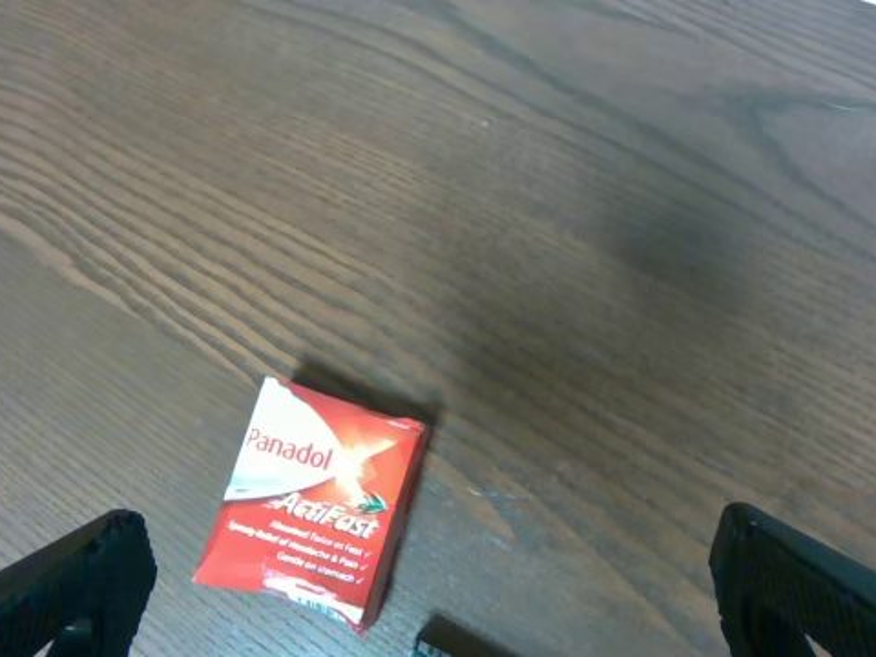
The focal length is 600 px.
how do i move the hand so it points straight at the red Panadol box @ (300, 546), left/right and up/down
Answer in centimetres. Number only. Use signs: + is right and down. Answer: -4.4, 10.1
